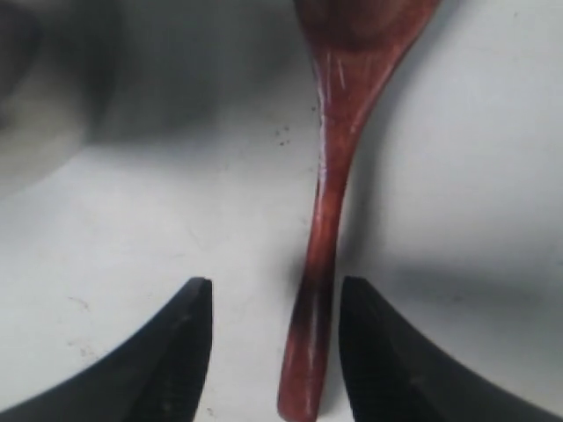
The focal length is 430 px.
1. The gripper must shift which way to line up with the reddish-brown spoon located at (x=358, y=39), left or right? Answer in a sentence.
To grasp the reddish-brown spoon located at (x=358, y=39), the jaws have to slide right.
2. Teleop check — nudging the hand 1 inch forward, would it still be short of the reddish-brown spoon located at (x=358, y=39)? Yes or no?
no
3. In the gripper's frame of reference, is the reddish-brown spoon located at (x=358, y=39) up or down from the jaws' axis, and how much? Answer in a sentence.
The TCP, moving up or down in gripper coordinates to center on the reddish-brown spoon located at (x=358, y=39), needs to go 70 mm up.
